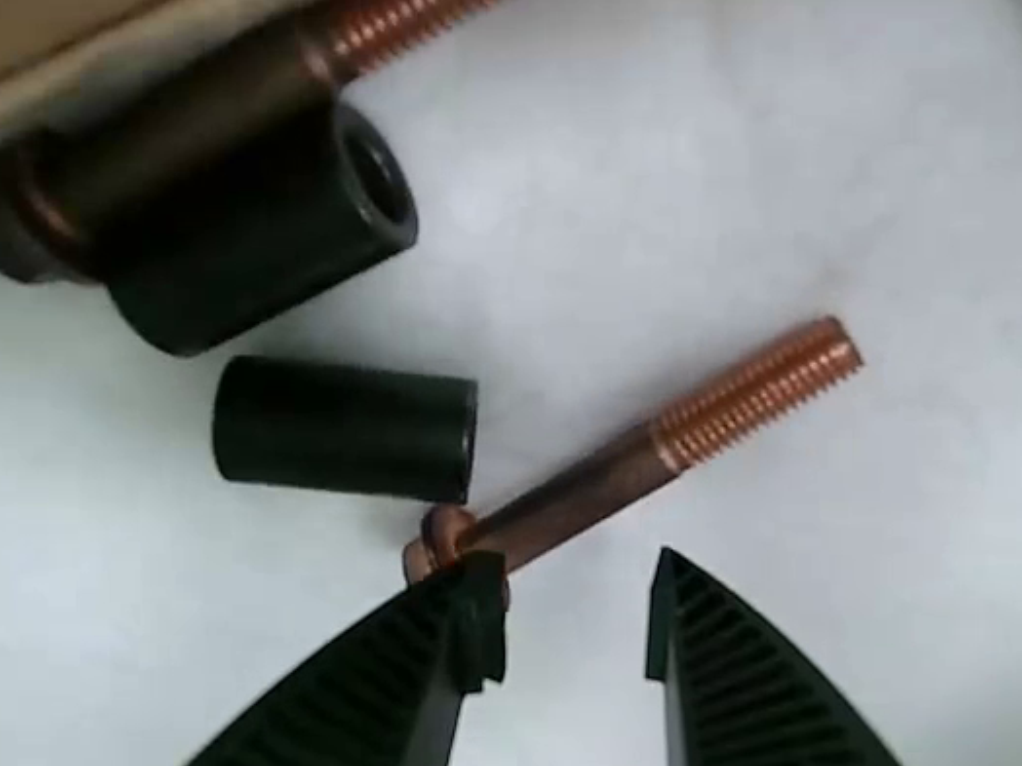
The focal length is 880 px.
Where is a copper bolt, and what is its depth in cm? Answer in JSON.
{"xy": [648, 453], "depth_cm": 13.5}
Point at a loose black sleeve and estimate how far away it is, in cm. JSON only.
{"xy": [346, 431], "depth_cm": 12.2}
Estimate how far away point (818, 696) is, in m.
0.10
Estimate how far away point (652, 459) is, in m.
0.14
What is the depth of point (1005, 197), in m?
0.12
